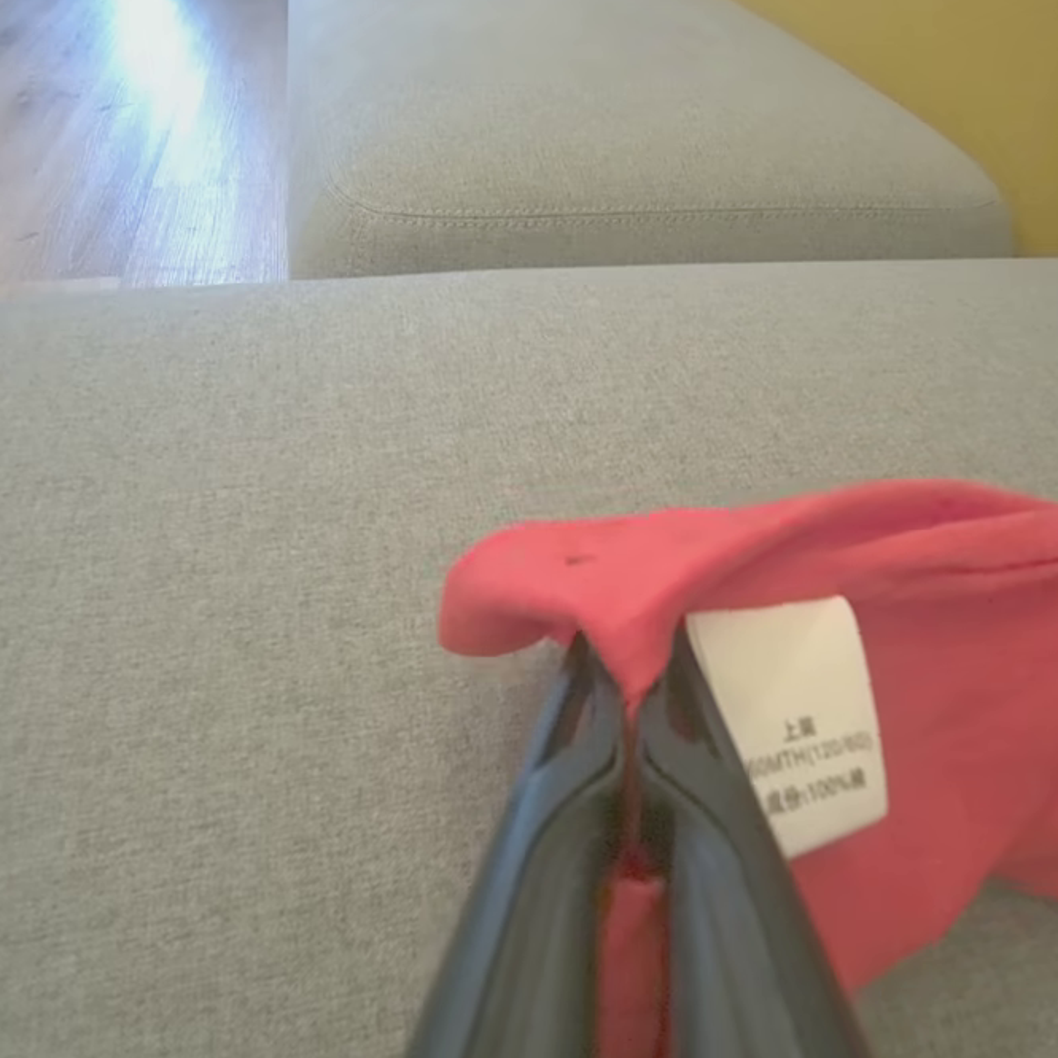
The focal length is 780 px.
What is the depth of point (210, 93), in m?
1.59
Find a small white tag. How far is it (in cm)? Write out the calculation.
Location: (778, 651)
Opposite edges: (764, 608), (856, 830)
Span in the image = √((856 - 764)² + (830 - 608)²) = 240 px
Real span ≈ 3.1 cm
Distance = focal length × real span / span in the image = 780 × 3.1 / 240 = 10.1 cm
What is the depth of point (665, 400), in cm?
28.2
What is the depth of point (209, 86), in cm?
161.9
